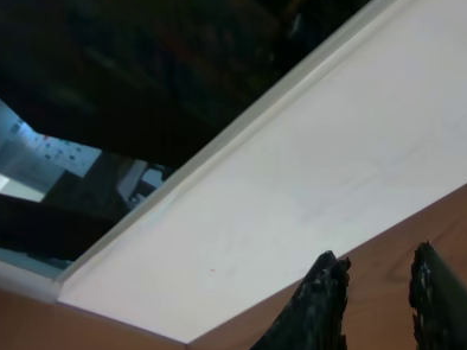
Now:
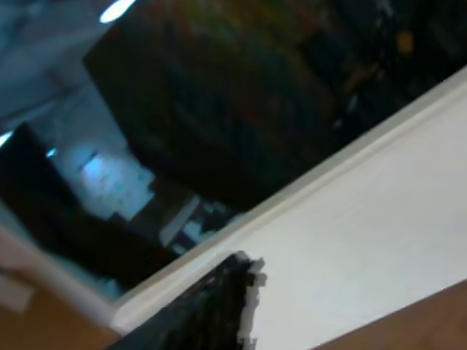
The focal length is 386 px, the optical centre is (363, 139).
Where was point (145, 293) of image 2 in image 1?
[83, 265]
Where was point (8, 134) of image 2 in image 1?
out of view
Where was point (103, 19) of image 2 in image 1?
out of view
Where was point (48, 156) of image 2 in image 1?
out of view
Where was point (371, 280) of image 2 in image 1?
[328, 221]
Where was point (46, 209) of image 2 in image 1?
out of view
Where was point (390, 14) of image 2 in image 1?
out of view
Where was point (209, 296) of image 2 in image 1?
on the gripper
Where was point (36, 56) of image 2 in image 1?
out of view
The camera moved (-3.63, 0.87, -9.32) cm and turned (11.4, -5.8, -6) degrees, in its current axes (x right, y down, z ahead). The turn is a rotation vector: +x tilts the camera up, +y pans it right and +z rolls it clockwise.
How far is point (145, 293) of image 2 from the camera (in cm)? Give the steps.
In image 1: (83, 265)
Lens distortion: small
Without the rotation = (83, 265) rotated by (-11.4, 5.8, 6) degrees = (104, 315)
Parallax in x = 104 - 145 = -41 px
Pixels from centre = 104 - 363 = -259 px
Depth = (focal length × move right - pixels from centre × move ahead) / parallax = (386 × (-3.63) - (-259) × (-9.32)) / (-41) = (-1401.18 - 2413.88) / (-41) = -3815.06 / (-41) = 93.1 cm
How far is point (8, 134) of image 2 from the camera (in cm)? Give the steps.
In image 1: out of view, so can't triangulate
Depth ≈ 92.2 cm
